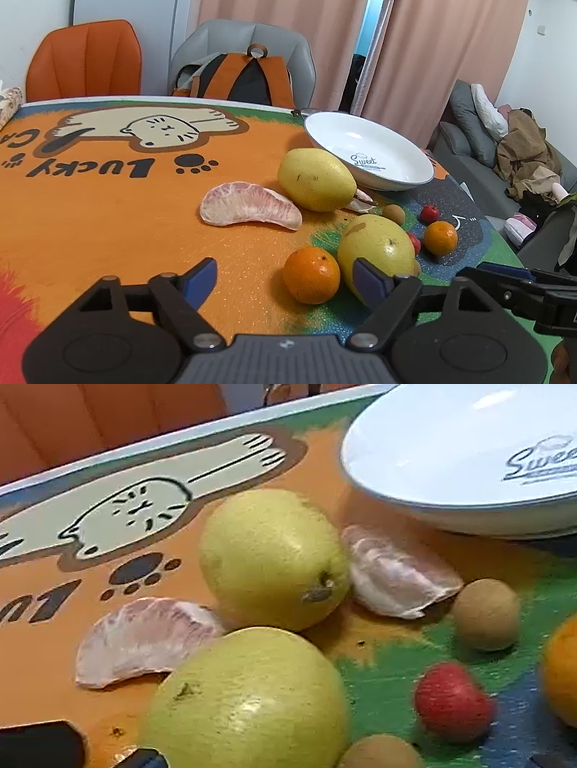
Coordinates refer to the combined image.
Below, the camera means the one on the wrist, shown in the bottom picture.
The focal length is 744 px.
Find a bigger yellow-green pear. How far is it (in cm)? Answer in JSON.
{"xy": [246, 749], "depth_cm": 20.5}
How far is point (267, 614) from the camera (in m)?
0.297
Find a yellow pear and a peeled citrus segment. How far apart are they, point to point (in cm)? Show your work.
Yellow pear: at (272, 557), depth ≈ 28.8 cm
Peeled citrus segment: at (400, 574), depth ≈ 29.7 cm
Gap across the image ≈ 5.1 cm
Depth gap = 29.7 − 28.8 = 0.9 cm
Straight-line distance = √(gap across the image² + depth gap²) = √(5.1² + 0.9²) = 5.2 cm
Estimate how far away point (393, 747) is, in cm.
21.8
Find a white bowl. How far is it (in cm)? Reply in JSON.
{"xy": [539, 445], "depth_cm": 38.1}
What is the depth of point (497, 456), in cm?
38.5
